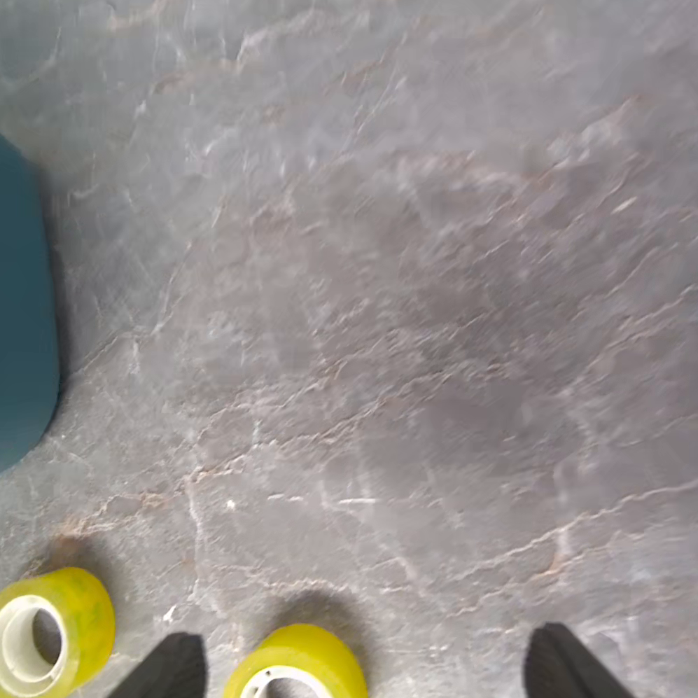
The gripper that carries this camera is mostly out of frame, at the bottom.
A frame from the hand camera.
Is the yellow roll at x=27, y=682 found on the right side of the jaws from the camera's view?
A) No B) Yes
A) No
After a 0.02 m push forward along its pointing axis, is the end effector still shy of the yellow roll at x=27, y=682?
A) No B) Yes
B) Yes
